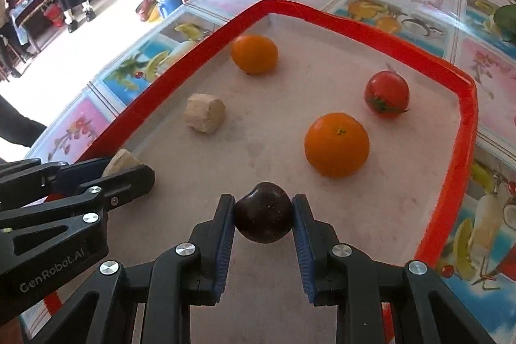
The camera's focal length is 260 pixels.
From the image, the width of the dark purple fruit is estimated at 1.1 inches.
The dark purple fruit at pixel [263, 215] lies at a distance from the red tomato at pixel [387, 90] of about 4.1 inches.
